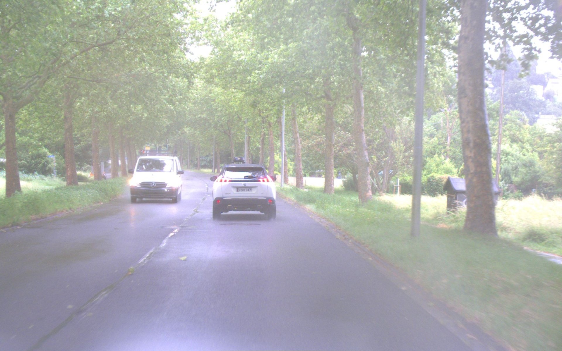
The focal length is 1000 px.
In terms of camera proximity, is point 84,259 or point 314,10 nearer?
point 84,259

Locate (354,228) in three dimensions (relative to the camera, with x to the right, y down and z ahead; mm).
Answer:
(1676, 1264, 22430)

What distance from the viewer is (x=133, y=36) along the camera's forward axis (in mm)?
39251

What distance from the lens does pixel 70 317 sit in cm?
1003

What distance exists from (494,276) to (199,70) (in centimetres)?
4862

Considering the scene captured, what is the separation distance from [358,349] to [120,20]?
34490mm

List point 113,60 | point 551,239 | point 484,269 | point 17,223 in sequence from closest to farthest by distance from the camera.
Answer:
point 484,269 < point 17,223 < point 551,239 < point 113,60

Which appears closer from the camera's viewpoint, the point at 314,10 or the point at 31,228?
the point at 31,228

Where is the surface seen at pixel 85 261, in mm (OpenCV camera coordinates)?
(-3046, 1391, 15762)

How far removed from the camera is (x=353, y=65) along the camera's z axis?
40.5 m

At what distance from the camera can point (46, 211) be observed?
91.4 ft

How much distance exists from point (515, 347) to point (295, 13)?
31147 mm

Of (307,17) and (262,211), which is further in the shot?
(307,17)

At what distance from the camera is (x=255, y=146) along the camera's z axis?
26.8m

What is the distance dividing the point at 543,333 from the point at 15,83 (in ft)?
115

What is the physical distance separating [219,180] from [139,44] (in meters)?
18.4

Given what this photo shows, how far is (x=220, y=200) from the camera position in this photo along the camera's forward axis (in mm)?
26642

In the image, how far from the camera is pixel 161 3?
39553 millimetres

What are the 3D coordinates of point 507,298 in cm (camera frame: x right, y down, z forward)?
(245, 135, 1077)

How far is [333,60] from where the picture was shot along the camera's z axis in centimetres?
4071

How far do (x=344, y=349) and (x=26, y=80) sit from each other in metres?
31.8

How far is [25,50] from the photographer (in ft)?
127

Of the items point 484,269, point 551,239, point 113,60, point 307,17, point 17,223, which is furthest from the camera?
point 113,60
